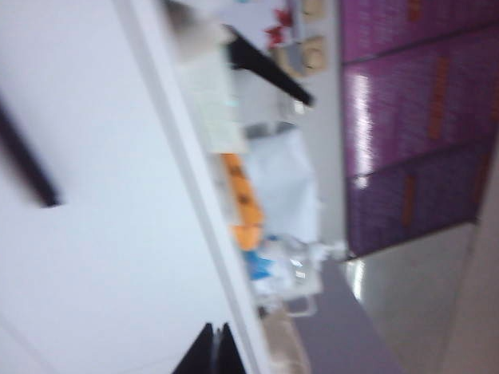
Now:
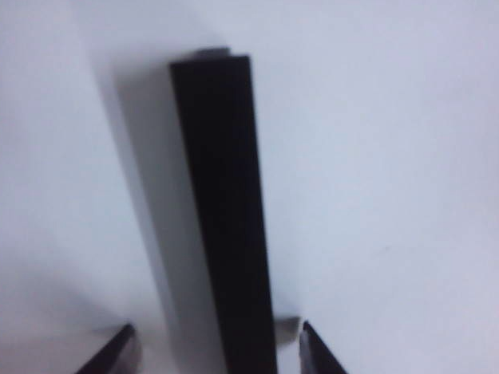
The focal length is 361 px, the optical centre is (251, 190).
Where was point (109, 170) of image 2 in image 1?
out of view
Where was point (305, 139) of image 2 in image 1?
out of view
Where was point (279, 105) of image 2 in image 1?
out of view
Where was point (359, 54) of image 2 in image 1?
out of view
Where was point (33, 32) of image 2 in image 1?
out of view
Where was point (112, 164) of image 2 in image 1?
out of view
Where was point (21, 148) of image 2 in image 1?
out of view
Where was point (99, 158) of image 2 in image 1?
out of view
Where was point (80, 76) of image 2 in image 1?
out of view
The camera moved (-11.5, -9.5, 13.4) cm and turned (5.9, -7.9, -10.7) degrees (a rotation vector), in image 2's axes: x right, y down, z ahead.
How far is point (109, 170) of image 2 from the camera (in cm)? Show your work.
Match in image 1: out of view, so can't triangulate
Depth ≈ 8.2 cm
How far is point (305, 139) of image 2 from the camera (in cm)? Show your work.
Match in image 1: out of view, so can't triangulate
Depth ≈ 7.9 cm
